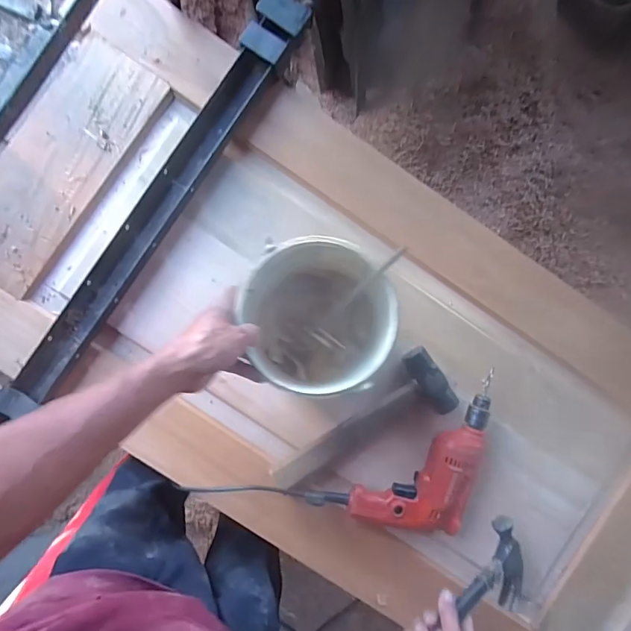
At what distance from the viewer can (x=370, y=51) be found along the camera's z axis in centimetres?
93.8

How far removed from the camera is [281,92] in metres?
0.649

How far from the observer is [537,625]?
2.278 ft

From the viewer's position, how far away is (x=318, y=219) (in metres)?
0.666

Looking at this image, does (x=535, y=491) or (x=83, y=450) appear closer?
(x=83, y=450)

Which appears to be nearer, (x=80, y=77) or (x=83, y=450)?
(x=83, y=450)

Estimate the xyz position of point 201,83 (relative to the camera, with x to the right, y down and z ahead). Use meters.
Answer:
(-0.182, -0.371, 0.673)

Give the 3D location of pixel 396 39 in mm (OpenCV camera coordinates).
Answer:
(169, -579, 883)

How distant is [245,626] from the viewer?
57.1cm

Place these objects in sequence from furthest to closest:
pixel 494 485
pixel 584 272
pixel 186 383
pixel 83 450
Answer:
pixel 584 272, pixel 494 485, pixel 186 383, pixel 83 450

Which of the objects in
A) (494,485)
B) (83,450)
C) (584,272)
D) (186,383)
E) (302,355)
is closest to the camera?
(83,450)

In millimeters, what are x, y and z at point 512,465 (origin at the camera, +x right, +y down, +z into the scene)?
(326, 249, 700)

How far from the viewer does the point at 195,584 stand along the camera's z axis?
576 millimetres

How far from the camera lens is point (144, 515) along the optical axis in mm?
637

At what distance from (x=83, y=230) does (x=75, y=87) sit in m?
0.222

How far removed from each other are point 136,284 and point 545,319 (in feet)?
2.236

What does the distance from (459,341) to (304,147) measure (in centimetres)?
40.4

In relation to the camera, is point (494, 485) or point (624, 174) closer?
point (494, 485)

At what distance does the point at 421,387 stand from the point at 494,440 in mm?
154

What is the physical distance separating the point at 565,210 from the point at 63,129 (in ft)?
3.370

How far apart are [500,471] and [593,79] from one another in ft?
3.603

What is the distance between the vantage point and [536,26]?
0.952 metres

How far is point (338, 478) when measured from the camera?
669 mm
